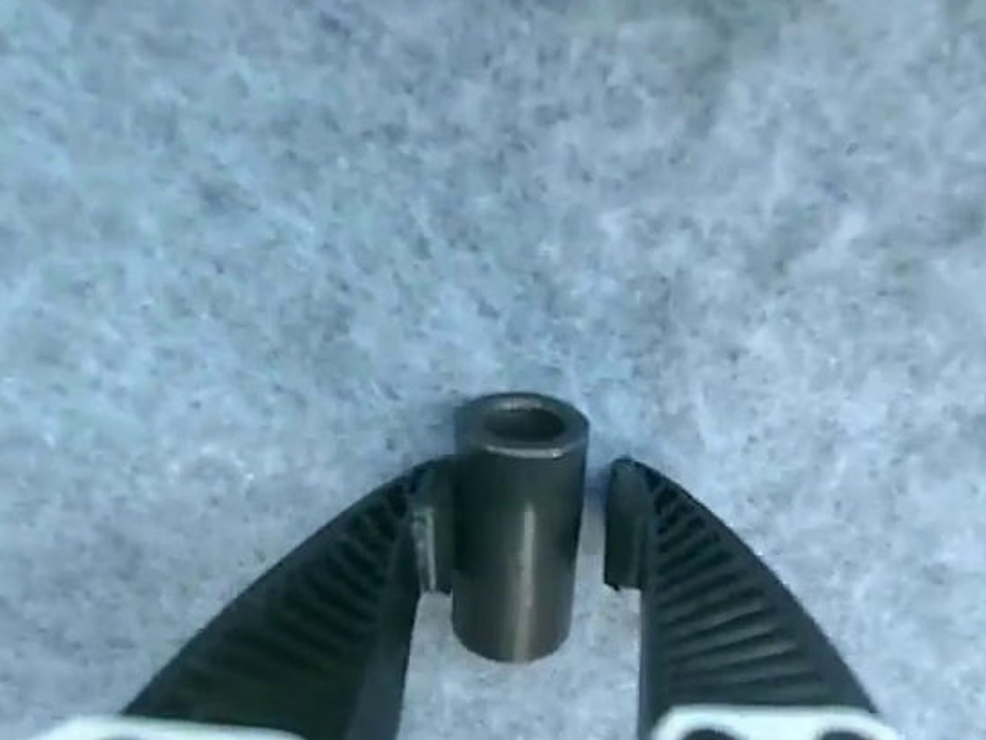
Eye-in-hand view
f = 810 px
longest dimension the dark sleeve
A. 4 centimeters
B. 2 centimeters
A
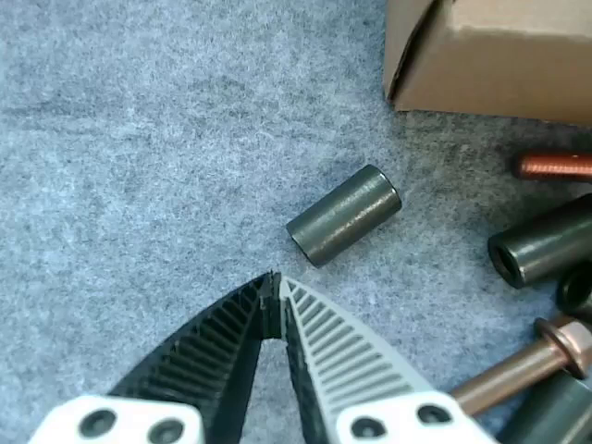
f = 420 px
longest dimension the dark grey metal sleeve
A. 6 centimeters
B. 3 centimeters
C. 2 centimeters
B
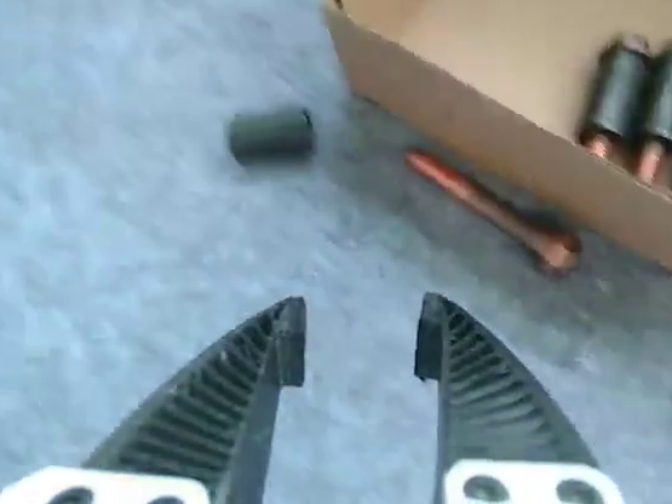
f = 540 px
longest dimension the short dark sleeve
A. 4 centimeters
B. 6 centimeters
A
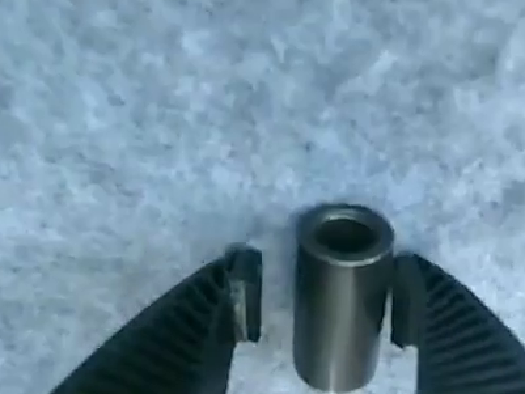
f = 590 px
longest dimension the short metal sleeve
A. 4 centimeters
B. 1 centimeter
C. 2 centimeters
A
